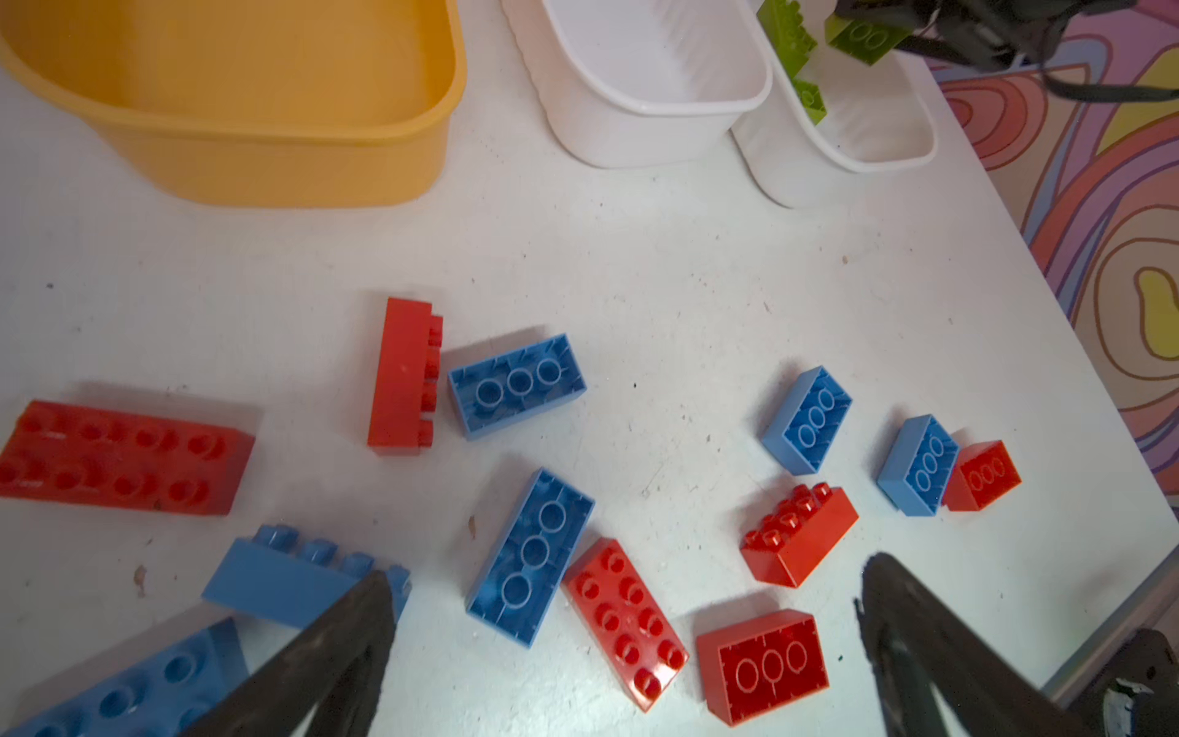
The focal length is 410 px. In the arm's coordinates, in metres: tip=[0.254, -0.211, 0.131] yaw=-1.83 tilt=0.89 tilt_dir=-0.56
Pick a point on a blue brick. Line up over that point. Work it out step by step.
Blue brick: pixel (522, 574)
Going straight down, the gripper lands at: (507, 568)
Gap right in the picture ≈ 0.005 m
Gap up in the picture ≈ -0.002 m
Picture right, in the arm's axes = (cos(yaw), sin(yaw)) = (cos(-1.83), sin(-1.83)) = (-0.256, -0.967)
Picture up, in the arm's axes = (-sin(yaw), cos(yaw)) = (0.967, -0.256)
Move = gap right × picture right + gap up × picture up = 0.005 × (-0.256, -0.967) + (-0.002) × (0.967, -0.256) = (-0.003, -0.004) m
Target = tip + move = (0.254, -0.211) + (-0.003, -0.004) = (0.251, -0.215) m
Distance to move = √((-0.003)² + (-0.004)²) = 0.005 m
Lined up to begin with (within 0.02 m)? 0.005 < 0.02, so yes
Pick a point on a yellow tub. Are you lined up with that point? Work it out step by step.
Yellow tub: pixel (264, 103)
Going straight down, the gripper lands at: (507, 568)
Gap right in the picture ≈ -0.147 m
Gap up in the picture ≈ 0.221 m
Picture right, in the arm's axes = (cos(yaw), sin(yaw)) = (cos(-1.83), sin(-1.83)) = (-0.256, -0.967)
Picture up, in the arm's axes = (-sin(yaw), cos(yaw)) = (0.967, -0.256)
Move = gap right × picture right + gap up × picture up = -0.147 × (-0.256, -0.967) + 0.221 × (0.967, -0.256) = (0.251, 0.086) m
Target = tip + move = (0.254, -0.211) + (0.251, 0.086) = (0.505, -0.125) m
Distance to move = √(0.251² + 0.086²) = 0.265 m
Lined up (within 0.02 m)? 0.265 ≥ 0.02, so no
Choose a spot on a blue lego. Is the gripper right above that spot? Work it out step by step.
Blue lego: pixel (157, 697)
Going straight down, the gripper lands at: (507, 568)
Gap right in the picture ≈ -0.114 m
Gap up in the picture ≈ -0.033 m
Picture right, in the arm's axes = (cos(yaw), sin(yaw)) = (cos(-1.83), sin(-1.83)) = (-0.256, -0.967)
Picture up, in the arm's axes = (-sin(yaw), cos(yaw)) = (0.967, -0.256)
Move = gap right × picture right + gap up × picture up = -0.114 × (-0.256, -0.967) + (-0.033) × (0.967, -0.256) = (-0.003, 0.119) m
Target = tip + move = (0.254, -0.211) + (-0.003, 0.119) = (0.251, -0.092) m
Distance to move = √((-0.003)² + 0.119²) = 0.119 m
Lined up (within 0.02 m)? 0.119 ≥ 0.02, so no
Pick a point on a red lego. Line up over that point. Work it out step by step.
Red lego: pixel (149, 474)
Going straight down, the gripper lands at: (507, 568)
Gap right in the picture ≈ -0.136 m
Gap up in the picture ≈ 0.034 m
Picture right, in the arm's axes = (cos(yaw), sin(yaw)) = (cos(-1.83), sin(-1.83)) = (-0.256, -0.967)
Picture up, in the arm's axes = (-sin(yaw), cos(yaw)) = (0.967, -0.256)
Move = gap right × picture right + gap up × picture up = -0.136 × (-0.256, -0.967) + 0.034 × (0.967, -0.256) = (0.068, 0.123) m
Target = tip + move = (0.254, -0.211) + (0.068, 0.123) = (0.322, -0.088) m
Distance to move = √(0.068² + 0.123²) = 0.141 m
Lined up to begin with (within 0.02 m)? 0.141 ≥ 0.02, so no
